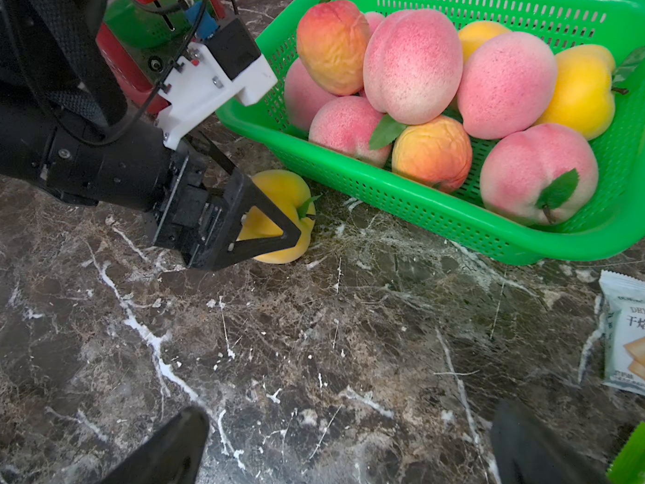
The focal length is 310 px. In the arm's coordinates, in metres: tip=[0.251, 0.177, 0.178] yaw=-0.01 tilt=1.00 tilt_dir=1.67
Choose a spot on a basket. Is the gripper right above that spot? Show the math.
Basket: pixel (623, 17)
Spot straight below the gripper: (390, 431)
Offset right in the image: about 0.225 m
Offset up in the image: about 0.291 m
Image right, in the arm's axes = (cos(yaw), sin(yaw)) = (cos(-0.01), sin(-0.01)) = (1.000, -0.010)
Image up, in the arm's axes = (-sin(yaw), cos(yaw)) = (0.010, 1.000)
Move = offset right * image right + offset up * image up = 0.225 * (1.000, -0.010) + 0.291 * (0.010, 1.000) = (0.228, 0.289) m
New position = tip + move = (0.251, 0.177) + (0.228, 0.289) = (0.479, 0.466) m
Length of the move = sqrt(0.228^2 + 0.289^2) = 0.368 m
Lined up (within 0.02 m)? 0.368 >= 0.02, so no
